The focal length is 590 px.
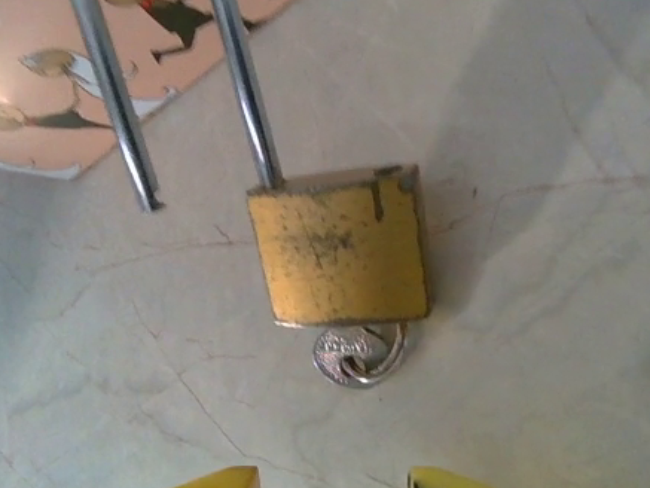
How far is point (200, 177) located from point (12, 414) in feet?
0.451

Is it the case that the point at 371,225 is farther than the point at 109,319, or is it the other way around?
the point at 109,319

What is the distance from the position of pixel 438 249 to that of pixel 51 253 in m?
0.154

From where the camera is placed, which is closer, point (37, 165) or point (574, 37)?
point (574, 37)

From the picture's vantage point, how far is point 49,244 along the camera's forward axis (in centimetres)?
20.7

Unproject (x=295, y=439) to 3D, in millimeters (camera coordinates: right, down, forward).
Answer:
(-7, 43, 126)

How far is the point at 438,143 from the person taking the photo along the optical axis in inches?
4.30

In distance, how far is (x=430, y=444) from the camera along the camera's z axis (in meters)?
0.105

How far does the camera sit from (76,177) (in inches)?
7.76

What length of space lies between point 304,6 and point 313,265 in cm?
6.7

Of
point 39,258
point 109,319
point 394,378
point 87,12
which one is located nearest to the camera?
point 87,12

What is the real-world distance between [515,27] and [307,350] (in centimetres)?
7.4

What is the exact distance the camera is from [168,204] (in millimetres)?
162

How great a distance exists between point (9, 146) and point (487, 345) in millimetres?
146

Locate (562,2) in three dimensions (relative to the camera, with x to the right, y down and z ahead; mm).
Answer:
(38, -39, 96)

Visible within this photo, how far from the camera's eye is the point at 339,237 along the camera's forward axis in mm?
95

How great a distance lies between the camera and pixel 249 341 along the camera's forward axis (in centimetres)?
13.8

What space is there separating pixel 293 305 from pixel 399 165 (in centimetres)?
3.4

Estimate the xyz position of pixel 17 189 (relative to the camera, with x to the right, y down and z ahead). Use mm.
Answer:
(-120, -21, 228)

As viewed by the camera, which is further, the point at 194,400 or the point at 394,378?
the point at 194,400

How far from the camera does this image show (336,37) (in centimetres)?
12.7

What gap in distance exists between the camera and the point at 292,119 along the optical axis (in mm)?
134

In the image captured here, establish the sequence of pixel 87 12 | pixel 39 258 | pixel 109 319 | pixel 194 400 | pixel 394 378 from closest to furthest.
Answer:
pixel 87 12
pixel 394 378
pixel 194 400
pixel 109 319
pixel 39 258
